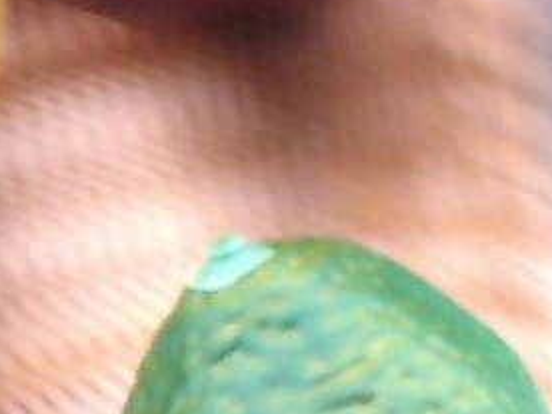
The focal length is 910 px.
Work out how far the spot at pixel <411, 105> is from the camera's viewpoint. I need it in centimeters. 18.2 cm
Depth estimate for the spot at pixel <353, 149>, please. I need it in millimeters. 204 mm
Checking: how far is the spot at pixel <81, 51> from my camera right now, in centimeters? 21.3 cm
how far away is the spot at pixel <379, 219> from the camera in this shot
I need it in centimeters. 20.3 cm
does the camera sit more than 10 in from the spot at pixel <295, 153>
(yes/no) No
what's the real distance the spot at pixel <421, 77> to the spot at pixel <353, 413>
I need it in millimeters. 110 mm
